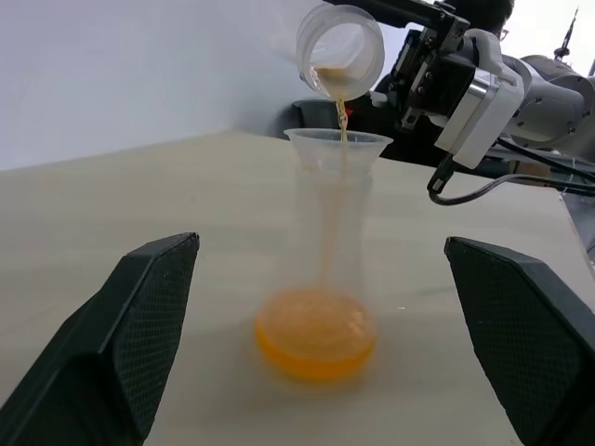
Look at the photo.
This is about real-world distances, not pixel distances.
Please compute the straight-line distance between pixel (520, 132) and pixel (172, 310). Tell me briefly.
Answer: Straight-line distance, pixel (520, 132) to pixel (172, 310): 28.7 centimeters.
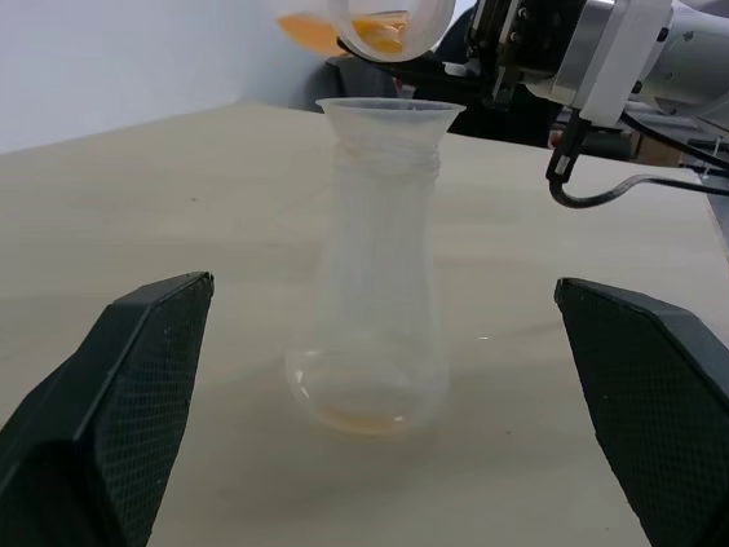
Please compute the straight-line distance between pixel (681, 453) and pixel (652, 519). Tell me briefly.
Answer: Straight-line distance, pixel (681, 453) to pixel (652, 519): 1.3 centimeters.
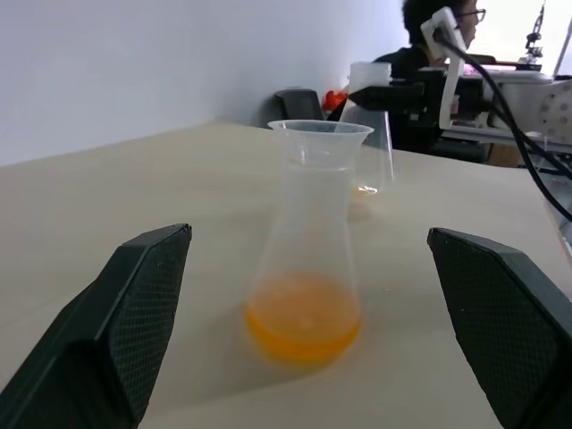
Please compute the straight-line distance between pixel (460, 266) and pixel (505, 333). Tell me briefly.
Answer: Straight-line distance, pixel (460, 266) to pixel (505, 333): 2.1 centimeters.
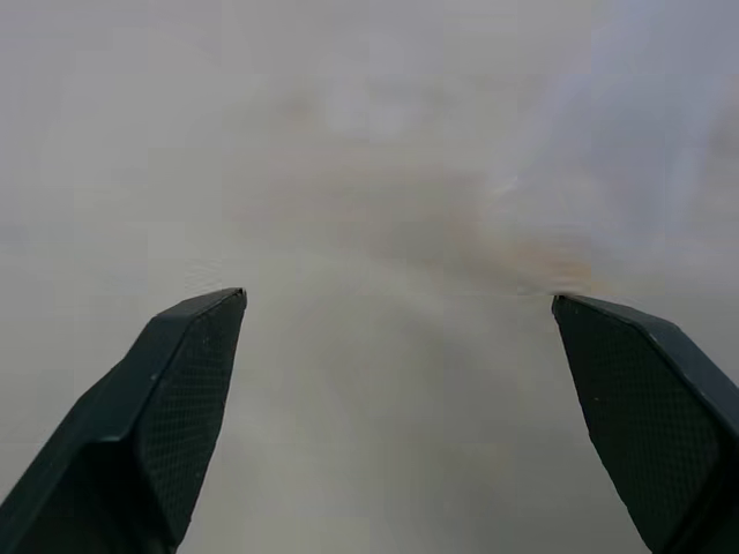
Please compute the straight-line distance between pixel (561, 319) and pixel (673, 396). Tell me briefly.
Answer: Straight-line distance, pixel (561, 319) to pixel (673, 396): 3.6 centimeters.
